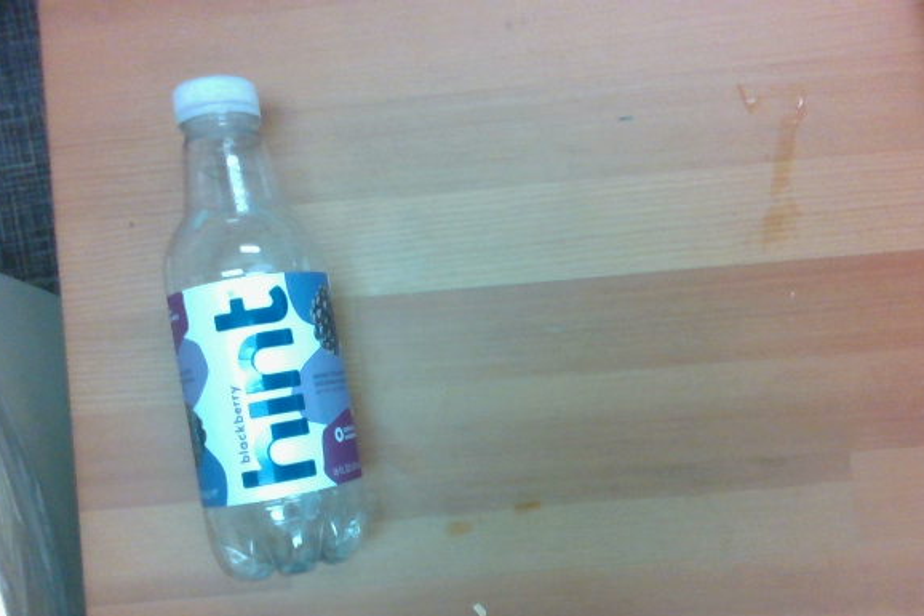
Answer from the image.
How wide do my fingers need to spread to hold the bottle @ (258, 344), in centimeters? approx. 6.2 centimeters
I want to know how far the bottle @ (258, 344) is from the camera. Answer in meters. approx. 0.371 meters
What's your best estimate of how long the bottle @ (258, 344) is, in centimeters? approx. 19.6 centimeters
